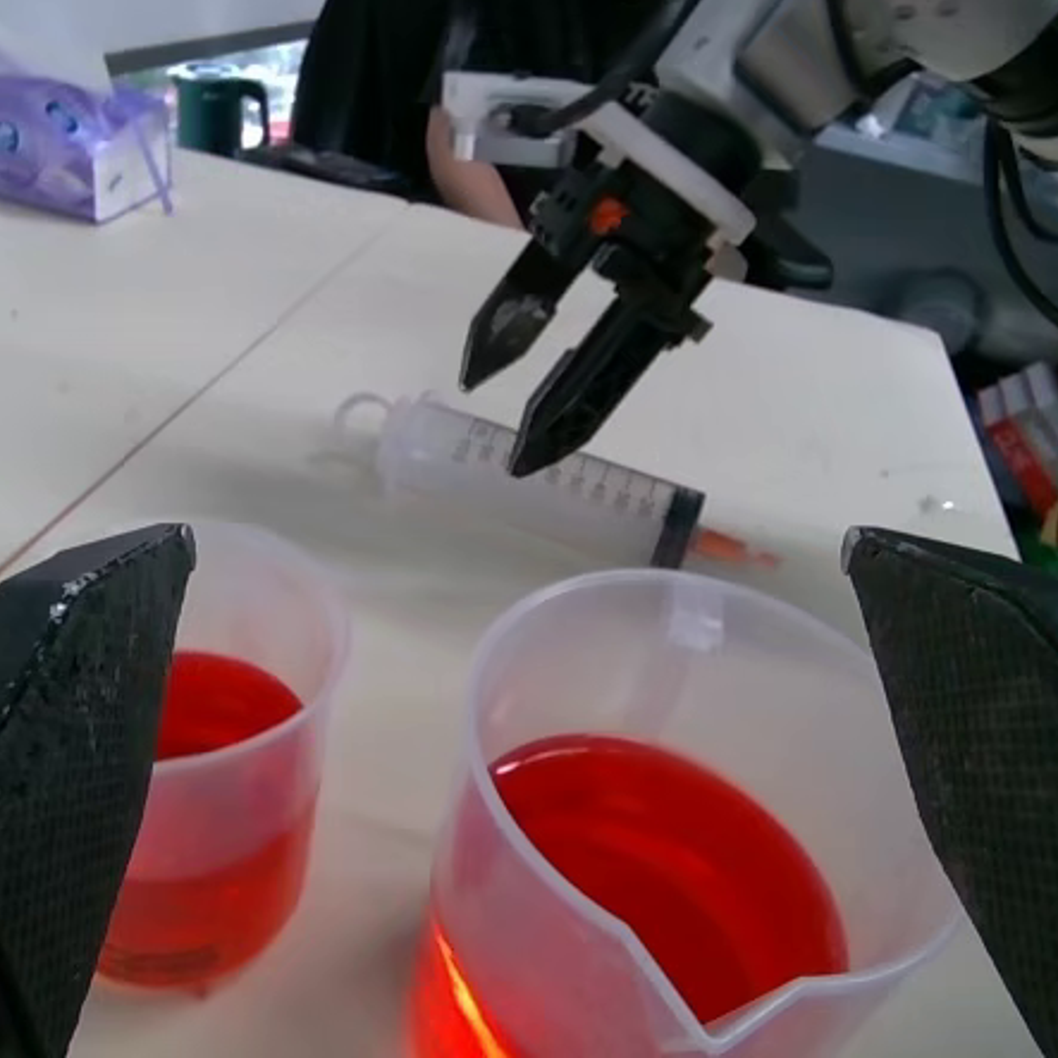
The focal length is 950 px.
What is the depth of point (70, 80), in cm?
60.8
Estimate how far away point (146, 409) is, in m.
0.441
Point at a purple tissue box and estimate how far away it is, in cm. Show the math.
Position in the image: (44, 144)
Endpoints: (38, 206), (54, 81)
Size in pixels = sqrt((54 - 38)**2 + (206 - 81)**2) = 126 px
Real size ~ 8.1 cm
Distance = focal length * real size / size in pixels = 950 * 8.1 / 126 = 61.1 cm
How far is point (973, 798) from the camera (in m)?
0.077
